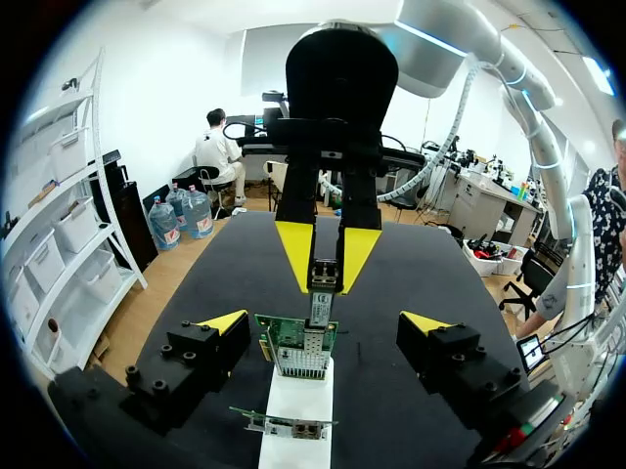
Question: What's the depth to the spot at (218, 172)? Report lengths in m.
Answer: 1.777

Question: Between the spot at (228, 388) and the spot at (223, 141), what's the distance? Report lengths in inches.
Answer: 80.9

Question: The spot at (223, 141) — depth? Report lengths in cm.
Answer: 167.6

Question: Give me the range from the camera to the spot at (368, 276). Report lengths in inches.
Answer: 16.1

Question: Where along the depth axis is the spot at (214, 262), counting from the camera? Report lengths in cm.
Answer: 40.7

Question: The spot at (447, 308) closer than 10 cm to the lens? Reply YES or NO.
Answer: NO

